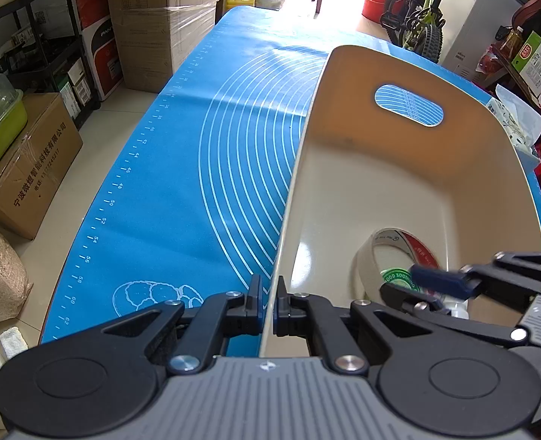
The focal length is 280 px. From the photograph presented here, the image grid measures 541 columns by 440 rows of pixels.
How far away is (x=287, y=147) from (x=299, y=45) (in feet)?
0.800

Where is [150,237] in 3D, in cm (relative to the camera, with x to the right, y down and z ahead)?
(-10.2, 1.5, 22.4)

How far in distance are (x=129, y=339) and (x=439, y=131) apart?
318 mm

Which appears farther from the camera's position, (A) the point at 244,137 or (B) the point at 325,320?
(A) the point at 244,137

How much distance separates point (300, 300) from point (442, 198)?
0.874 ft

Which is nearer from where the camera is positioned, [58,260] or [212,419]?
[212,419]

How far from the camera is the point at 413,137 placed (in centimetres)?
27.1

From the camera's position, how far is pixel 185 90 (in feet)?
1.029

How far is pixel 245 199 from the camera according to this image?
254 mm

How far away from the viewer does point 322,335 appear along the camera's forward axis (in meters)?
0.070

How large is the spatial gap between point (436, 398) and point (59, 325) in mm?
254

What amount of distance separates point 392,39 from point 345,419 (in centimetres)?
173.5

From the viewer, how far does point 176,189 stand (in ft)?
0.814

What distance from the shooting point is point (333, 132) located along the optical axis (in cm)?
28.6

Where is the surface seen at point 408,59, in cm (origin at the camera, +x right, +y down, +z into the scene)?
(28.1, -32.3, 45.2)

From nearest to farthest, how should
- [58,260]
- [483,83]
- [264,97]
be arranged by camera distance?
[264,97] < [58,260] < [483,83]

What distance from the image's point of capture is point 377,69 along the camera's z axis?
22.2 centimetres

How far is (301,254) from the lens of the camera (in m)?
0.232

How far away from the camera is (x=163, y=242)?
224 mm

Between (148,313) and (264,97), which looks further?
(264,97)

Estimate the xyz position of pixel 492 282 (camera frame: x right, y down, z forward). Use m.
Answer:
(0.130, 0.037, 0.123)

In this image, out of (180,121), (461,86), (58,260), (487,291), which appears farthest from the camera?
(58,260)

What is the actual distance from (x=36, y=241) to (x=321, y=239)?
0.816 m
